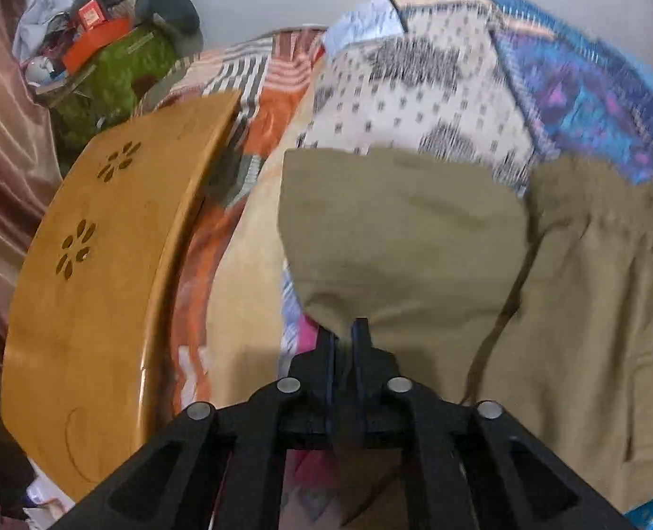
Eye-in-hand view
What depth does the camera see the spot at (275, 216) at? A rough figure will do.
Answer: Approximately 17 cm
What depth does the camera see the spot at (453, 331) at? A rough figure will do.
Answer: Approximately 10 cm
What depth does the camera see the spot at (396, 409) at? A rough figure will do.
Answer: Approximately 7 cm
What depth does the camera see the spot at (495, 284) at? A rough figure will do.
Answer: Approximately 10 cm
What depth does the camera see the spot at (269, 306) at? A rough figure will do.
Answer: Approximately 13 cm
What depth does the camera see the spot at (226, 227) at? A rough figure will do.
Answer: Approximately 25 cm
